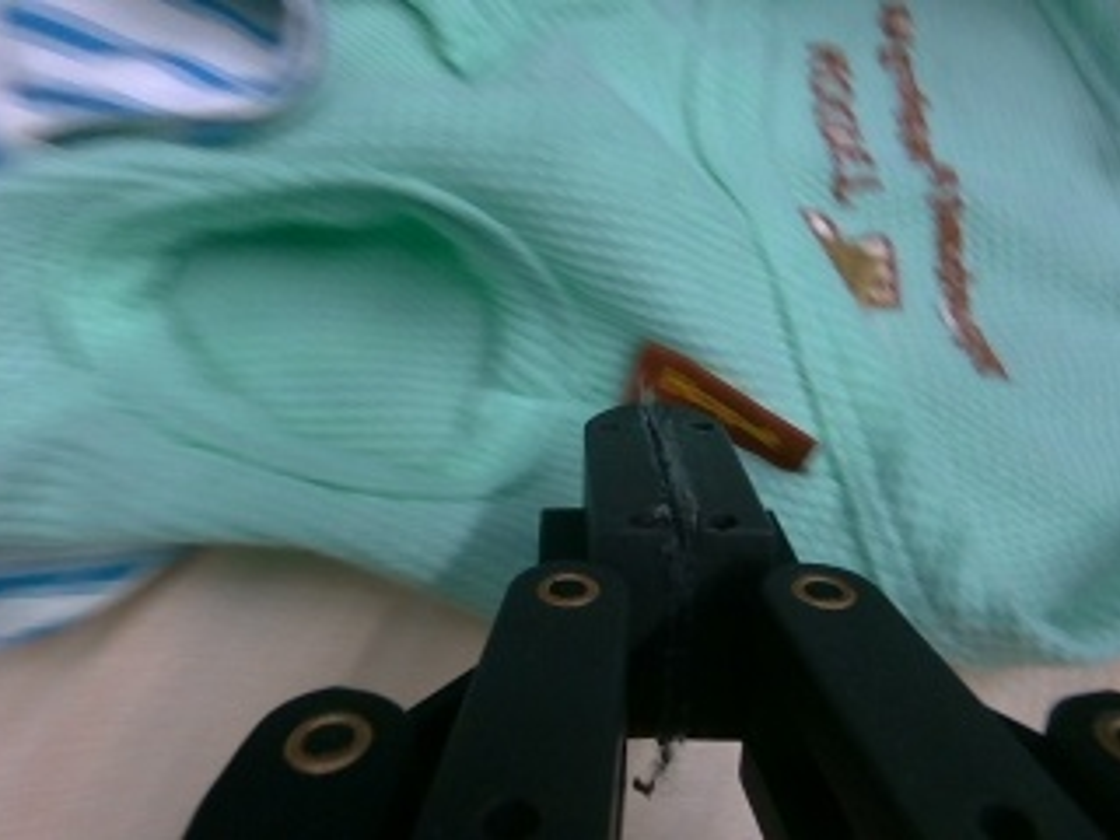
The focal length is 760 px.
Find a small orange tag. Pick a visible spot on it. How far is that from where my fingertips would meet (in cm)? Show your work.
Where the fingertips would meet: at (646, 470), depth ~ 11.4 cm
Small orange tag: at (722, 400), depth ~ 11.1 cm
Forward = object depth - fingertip depth = 11.1 - 11.4 = -0.3 cm
Right of the fingertips ~ 1.1 cm
Down from the fingertips ~ -1.0 cm
Total distance = sqrt(forward**2 + right**2 + down**2) = sqrt((-0.3)**2 + 1.1**2 + (-1.0)**2) = 1.5 cm
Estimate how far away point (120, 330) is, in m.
0.11
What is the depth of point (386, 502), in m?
0.10
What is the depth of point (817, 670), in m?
0.06
